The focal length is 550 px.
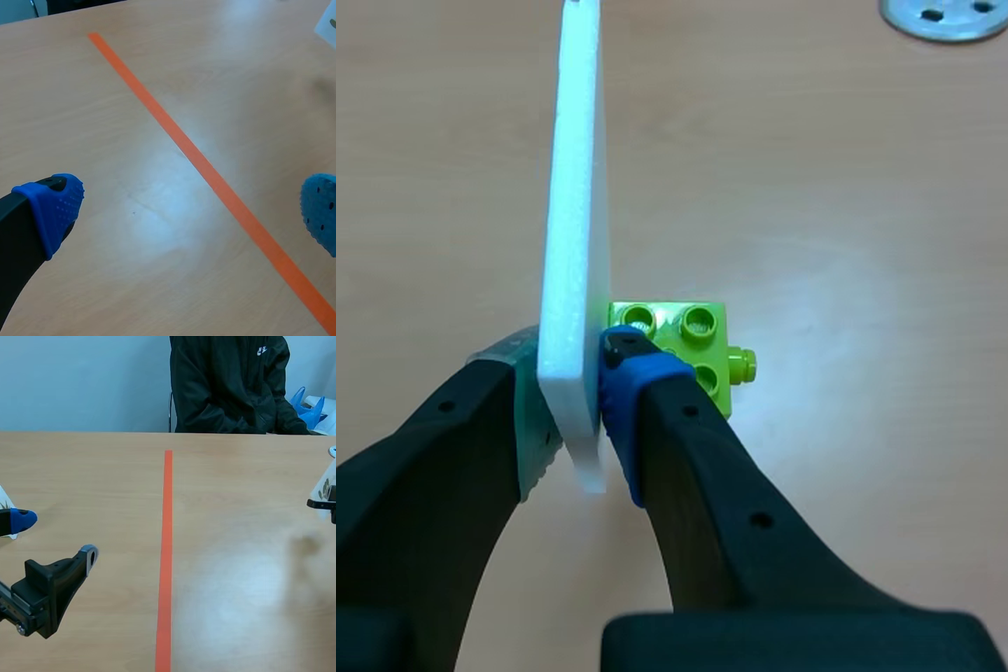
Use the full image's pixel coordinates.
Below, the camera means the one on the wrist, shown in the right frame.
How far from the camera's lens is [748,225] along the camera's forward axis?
0.27 meters

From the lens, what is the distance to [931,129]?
0.30m

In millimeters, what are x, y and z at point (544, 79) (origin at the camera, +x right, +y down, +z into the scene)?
(-78, -157, 328)

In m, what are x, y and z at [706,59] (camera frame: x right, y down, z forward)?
(0.021, -0.169, 0.333)

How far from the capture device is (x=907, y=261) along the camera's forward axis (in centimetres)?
26.1

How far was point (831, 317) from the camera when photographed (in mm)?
247

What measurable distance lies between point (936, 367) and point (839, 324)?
0.140ft

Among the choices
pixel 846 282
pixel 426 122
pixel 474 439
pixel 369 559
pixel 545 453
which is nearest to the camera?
pixel 369 559

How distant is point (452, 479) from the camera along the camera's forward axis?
81 millimetres

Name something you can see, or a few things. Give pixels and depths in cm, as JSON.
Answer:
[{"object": "white leaf card", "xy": [577, 210], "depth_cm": 8.8}]

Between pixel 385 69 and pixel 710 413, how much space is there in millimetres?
362

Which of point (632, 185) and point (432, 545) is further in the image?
point (632, 185)

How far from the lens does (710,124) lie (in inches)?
12.09

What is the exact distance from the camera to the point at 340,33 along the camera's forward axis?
355mm

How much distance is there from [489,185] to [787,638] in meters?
0.29

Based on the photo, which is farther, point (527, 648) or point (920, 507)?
point (920, 507)

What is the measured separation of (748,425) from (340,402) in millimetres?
176

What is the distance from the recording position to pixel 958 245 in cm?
26.5
